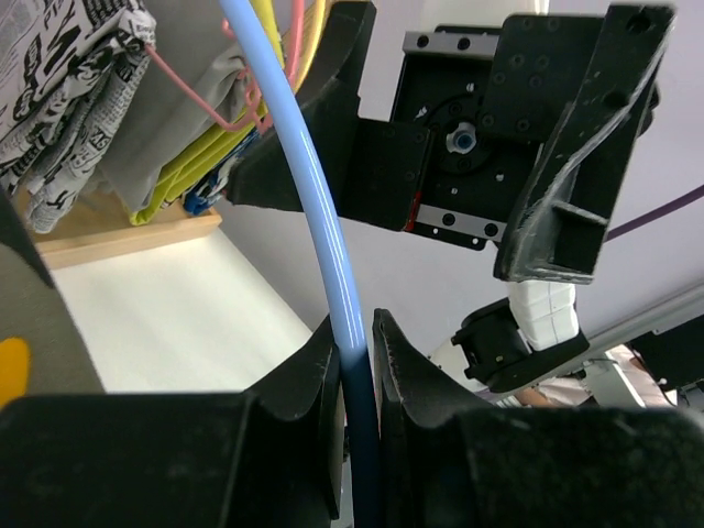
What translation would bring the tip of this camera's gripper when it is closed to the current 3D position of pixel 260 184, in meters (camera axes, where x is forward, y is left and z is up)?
(0.012, 0.038, 0.049)

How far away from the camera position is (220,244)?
2.722 feet

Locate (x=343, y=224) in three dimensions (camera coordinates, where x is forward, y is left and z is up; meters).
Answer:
(0.845, 0.027, 0.078)

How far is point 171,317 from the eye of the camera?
65.0cm

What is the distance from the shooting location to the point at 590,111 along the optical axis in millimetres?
147

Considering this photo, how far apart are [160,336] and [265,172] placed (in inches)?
21.16

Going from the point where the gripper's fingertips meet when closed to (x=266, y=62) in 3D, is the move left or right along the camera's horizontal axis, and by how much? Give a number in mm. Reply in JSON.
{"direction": "left", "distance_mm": 25}

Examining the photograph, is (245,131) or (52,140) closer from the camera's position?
(52,140)

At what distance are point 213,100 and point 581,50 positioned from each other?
0.337 meters

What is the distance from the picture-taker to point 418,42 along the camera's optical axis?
0.693 ft

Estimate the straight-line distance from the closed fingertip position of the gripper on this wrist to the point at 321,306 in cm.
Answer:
78.3

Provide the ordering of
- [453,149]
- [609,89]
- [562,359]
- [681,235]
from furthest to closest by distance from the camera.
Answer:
[681,235], [562,359], [453,149], [609,89]

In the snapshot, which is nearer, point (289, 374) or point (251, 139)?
point (289, 374)

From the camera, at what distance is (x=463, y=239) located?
20.6cm

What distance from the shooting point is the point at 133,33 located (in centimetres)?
32.8

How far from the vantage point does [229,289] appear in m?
0.779

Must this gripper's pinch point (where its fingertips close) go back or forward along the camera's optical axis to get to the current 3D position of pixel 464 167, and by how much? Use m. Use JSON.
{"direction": "forward", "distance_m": 0.057}

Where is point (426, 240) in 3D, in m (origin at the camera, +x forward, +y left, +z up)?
(0.819, -0.130, 0.046)

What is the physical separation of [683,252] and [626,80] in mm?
720

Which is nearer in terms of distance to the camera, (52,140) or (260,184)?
(260,184)

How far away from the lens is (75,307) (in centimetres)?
54.8

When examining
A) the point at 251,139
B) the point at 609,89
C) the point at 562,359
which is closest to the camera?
the point at 609,89

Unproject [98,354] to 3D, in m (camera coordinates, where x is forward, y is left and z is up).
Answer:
(0.537, 0.327, -0.114)

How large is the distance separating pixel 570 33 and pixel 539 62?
1.5cm

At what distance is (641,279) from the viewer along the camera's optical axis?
29.19 inches

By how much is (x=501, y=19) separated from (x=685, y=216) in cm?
67.4

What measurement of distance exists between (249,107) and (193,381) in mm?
396
